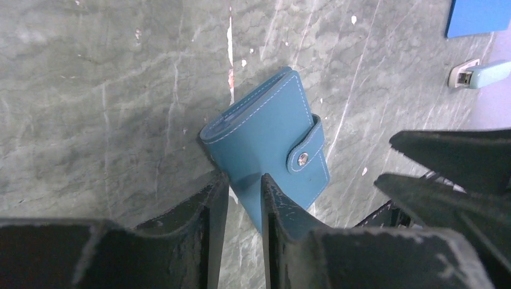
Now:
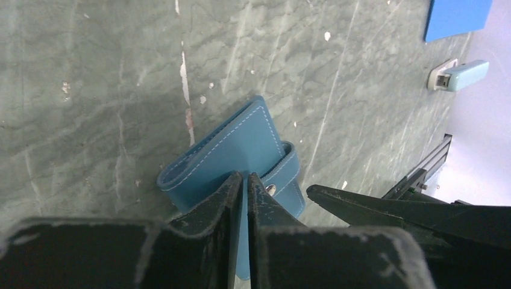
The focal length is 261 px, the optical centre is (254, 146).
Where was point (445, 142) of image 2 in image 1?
hidden
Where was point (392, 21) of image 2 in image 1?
[415, 14]
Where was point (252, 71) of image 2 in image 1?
[287, 43]
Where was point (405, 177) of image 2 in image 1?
[424, 176]
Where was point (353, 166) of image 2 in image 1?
[373, 153]
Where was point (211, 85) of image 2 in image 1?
[251, 50]
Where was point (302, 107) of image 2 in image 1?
[328, 85]
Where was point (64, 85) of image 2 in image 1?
[137, 32]
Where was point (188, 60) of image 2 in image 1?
[234, 25]
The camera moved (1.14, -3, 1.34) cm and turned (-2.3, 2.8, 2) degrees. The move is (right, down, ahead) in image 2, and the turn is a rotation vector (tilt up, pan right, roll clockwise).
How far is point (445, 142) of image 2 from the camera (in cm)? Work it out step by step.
In image 1: hidden, so can't triangulate
Estimated depth ≈ 58.7 cm
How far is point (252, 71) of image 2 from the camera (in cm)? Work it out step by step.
In image 1: (287, 43)
Lens distortion: small
Corrected for the turn = (287, 43) rotated by (2.3, -2.8, -2) degrees = (271, 30)
Parallax in y = 30 - 71 = -41 px
Pixels from centre = 30 - 146 = -116 px
Depth = (focal length · move down - pixels from centre · move ahead) / parallax = (261 · (-3) - (-116) · 1.34) / (-41) = (-783 - (-155.44)) / (-41) = -627.56 / (-41) = 15.3 cm
